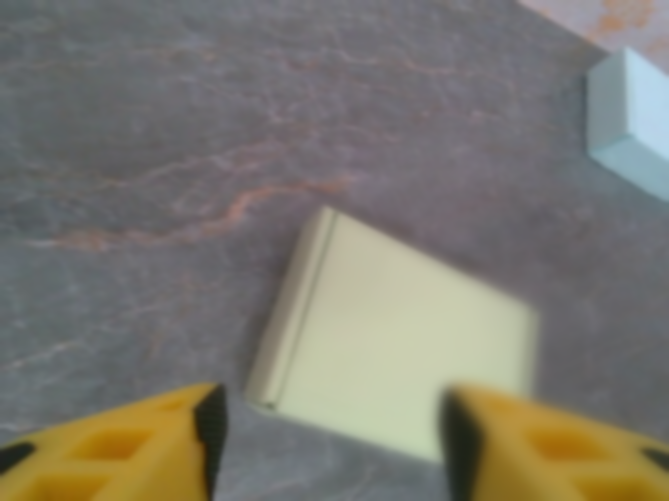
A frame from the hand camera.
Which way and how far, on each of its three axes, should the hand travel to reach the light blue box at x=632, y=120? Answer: right: 26.4 centimetres; up: 1.9 centimetres; forward: 31.1 centimetres
